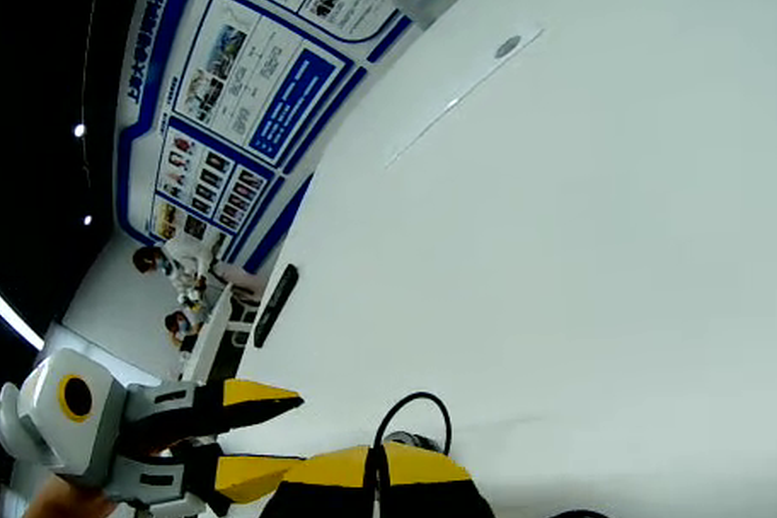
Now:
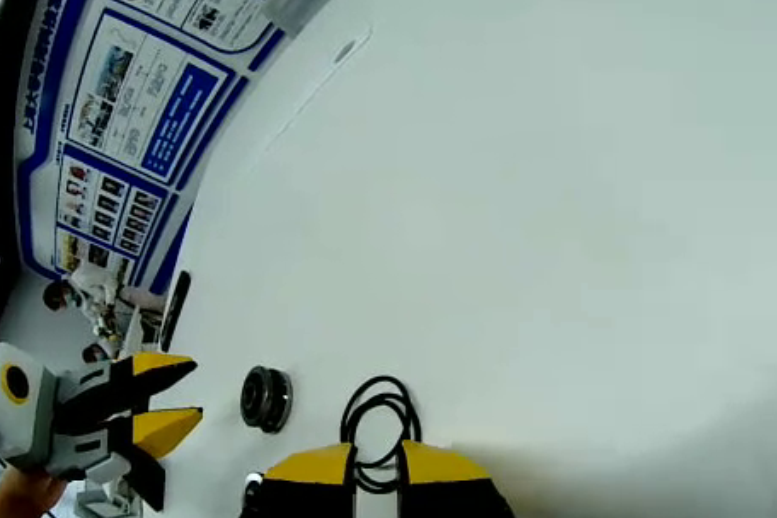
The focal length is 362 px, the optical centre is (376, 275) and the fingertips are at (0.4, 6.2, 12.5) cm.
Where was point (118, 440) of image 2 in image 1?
[196, 480]
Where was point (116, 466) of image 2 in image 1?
[189, 506]
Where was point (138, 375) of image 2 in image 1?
[229, 406]
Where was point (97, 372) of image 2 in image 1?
[179, 393]
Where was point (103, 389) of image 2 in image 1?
[183, 413]
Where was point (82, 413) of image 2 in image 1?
[154, 434]
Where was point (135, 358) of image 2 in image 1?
[228, 383]
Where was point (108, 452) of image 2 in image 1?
[181, 492]
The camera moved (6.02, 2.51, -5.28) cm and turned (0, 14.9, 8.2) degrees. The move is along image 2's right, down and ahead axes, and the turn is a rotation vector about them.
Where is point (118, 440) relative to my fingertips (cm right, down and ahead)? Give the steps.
Match in image 1: (196, 480)
Lens distortion: too large to triangulate
Depth ≈ 16.6 cm
Right of the camera ≈ -16.2 cm
Down from the camera ≈ 10.3 cm
From the fingertips = (right, down, depth) - fingertips = (-16.2, 10.3, 16.6) - (0.4, 6.2, 12.5) = (-16.6, 4.1, 4.1) cm
Between the fingers? no
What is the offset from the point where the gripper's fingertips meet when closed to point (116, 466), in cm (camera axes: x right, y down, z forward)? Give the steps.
Match in image 1: (189, 506)
Lens distortion: too large to triangulate
Depth ≈ 16.0 cm
Right of the camera ≈ -16.4 cm
Down from the camera ≈ 12.0 cm
From the fingertips = (right, down, depth) - fingertips = (-16.4, 12.0, 16.0) - (0.4, 6.2, 12.5) = (-16.8, 5.8, 3.5) cm
Between the fingers? no
